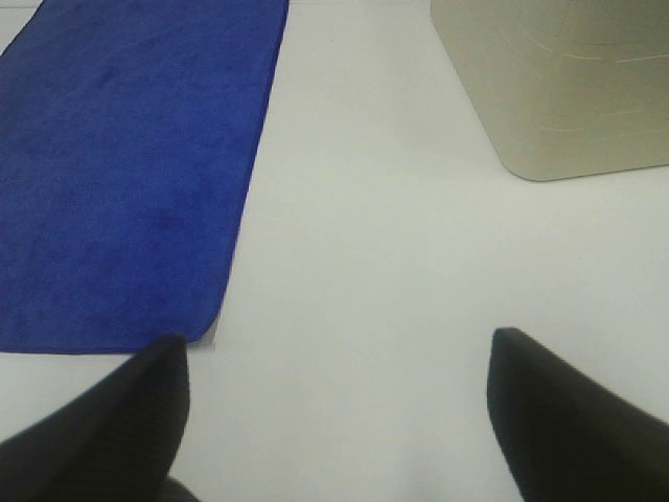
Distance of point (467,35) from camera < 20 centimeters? No
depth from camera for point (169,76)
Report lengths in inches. Depth: 15.8 inches.
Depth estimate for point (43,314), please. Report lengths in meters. 0.293 meters or so.
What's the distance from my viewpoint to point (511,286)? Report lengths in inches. The depth is 11.8 inches.
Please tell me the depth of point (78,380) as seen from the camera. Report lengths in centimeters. Somewhere near 27.3 centimeters.
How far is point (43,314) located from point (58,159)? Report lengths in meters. I get 0.117 meters.
